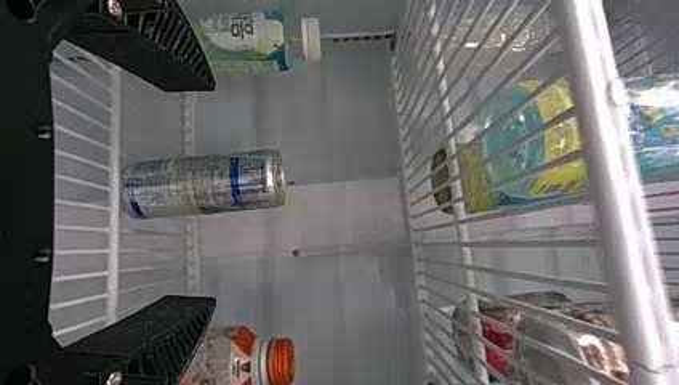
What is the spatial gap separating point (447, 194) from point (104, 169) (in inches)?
11.40

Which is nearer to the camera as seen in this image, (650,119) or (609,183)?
(609,183)

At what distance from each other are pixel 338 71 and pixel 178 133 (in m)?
0.233

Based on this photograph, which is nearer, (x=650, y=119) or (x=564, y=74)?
(x=564, y=74)

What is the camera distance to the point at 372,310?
17.50 inches

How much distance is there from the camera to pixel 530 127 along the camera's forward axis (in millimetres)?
175

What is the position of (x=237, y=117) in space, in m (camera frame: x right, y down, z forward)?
(-0.148, -0.101, 0.478)

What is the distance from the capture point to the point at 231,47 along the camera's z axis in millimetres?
319

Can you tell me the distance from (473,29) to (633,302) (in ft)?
0.606

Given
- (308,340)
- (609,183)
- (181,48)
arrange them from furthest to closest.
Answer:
1. (308,340)
2. (181,48)
3. (609,183)

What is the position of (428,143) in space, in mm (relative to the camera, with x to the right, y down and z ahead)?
(85, -48, 354)

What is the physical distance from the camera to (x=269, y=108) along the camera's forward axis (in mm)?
481

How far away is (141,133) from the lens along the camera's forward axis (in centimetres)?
43.6

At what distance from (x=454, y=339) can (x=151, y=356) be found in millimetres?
264

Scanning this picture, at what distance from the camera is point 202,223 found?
446 millimetres

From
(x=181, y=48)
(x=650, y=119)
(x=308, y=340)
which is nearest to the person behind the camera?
(x=181, y=48)

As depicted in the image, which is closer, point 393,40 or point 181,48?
point 181,48

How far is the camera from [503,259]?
46.6 cm

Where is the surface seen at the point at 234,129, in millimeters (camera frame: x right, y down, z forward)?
(-151, -85, 476)

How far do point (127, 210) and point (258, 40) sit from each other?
0.621 feet

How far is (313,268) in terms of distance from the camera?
0.450m

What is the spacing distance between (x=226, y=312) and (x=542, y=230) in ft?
1.407

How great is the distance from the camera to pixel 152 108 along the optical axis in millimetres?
449
